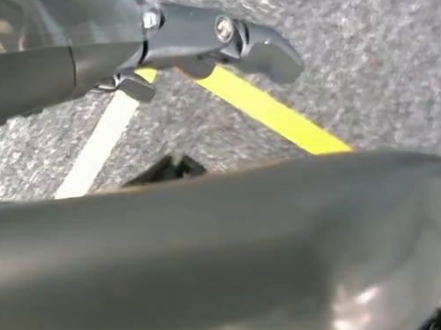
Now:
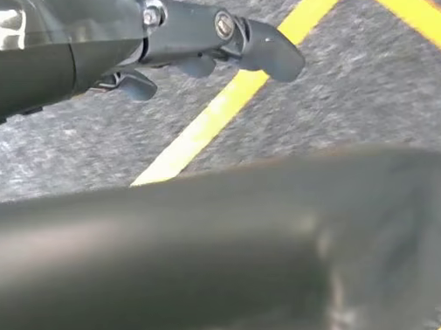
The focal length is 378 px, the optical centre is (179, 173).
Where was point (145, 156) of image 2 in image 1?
[86, 130]
